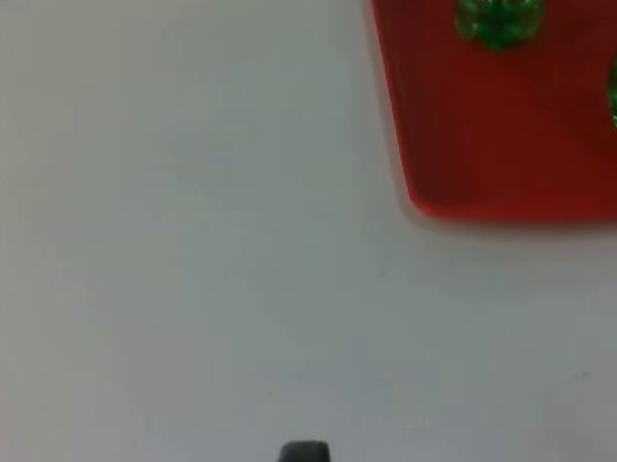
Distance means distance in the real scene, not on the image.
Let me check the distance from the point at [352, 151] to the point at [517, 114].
0.11 m.
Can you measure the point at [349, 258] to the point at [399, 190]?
0.06 m.
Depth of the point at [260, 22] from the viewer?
0.68 m.
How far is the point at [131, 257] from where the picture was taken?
0.53 m.
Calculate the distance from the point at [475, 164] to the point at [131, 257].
0.22 m.
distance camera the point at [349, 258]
0.51 m.
